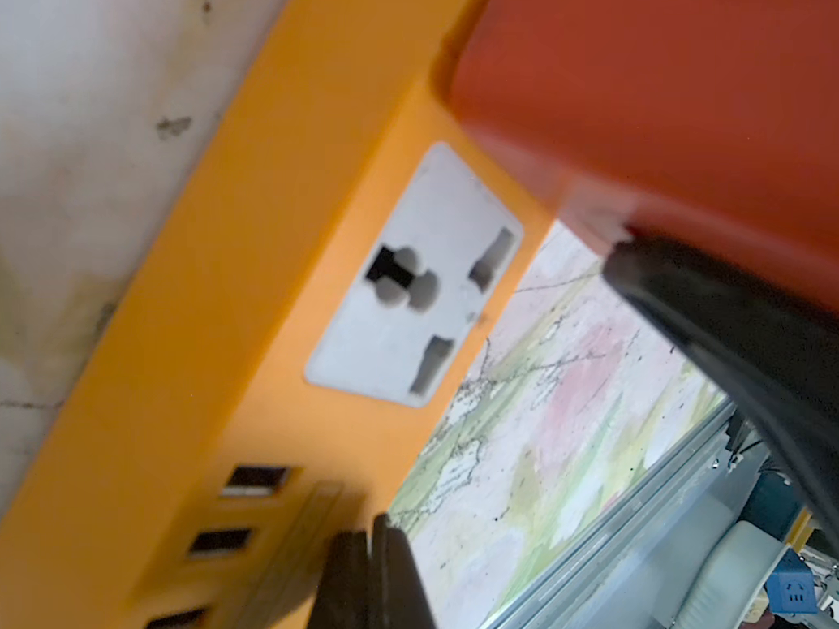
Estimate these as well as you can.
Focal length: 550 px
Please report the distance between the lens and the yellow power strip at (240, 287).
0.070 metres.
Should the arm shift up or down, in the image from its camera, to be aimed at the yellow power strip?
Up.
